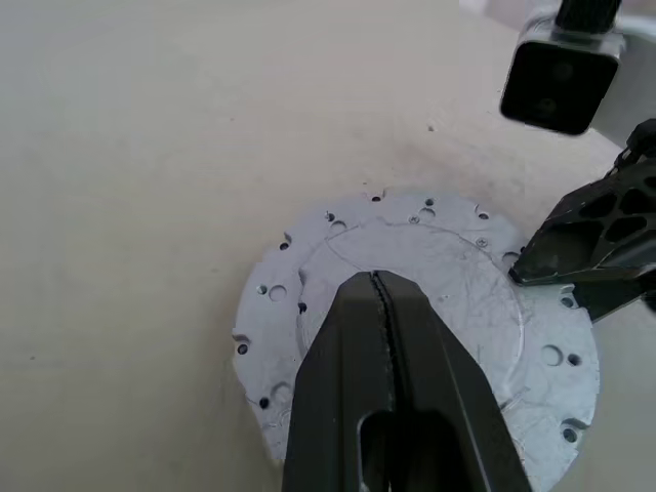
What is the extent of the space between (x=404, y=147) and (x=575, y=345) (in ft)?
0.440

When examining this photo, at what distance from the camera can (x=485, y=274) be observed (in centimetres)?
11.6

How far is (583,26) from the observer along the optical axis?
0.398 feet

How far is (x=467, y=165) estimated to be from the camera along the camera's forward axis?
21.5 cm

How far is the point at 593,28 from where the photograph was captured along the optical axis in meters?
0.121

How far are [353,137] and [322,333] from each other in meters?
0.153

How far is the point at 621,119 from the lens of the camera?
131 mm

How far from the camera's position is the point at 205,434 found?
99 millimetres

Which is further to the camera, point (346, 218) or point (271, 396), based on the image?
point (346, 218)

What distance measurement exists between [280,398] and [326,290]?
0.031 meters

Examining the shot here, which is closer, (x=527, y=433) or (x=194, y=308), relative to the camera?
(x=527, y=433)

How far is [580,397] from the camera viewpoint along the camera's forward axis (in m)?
0.100

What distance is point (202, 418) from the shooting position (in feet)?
0.332

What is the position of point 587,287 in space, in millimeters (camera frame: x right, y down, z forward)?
(77, 12, 119)

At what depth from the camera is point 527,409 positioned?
0.098 m

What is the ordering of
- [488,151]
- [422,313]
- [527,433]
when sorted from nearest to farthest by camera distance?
[422,313] < [527,433] < [488,151]

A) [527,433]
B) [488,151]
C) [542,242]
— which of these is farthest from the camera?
[488,151]

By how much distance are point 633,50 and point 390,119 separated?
0.117 metres

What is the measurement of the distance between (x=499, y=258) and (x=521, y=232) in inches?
0.65

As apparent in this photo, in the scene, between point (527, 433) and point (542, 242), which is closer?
point (527, 433)

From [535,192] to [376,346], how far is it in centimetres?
18.7

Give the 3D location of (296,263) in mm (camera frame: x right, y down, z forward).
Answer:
(-9, 5, 120)

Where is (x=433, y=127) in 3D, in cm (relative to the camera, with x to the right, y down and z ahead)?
(5.9, -6.8, 22.8)
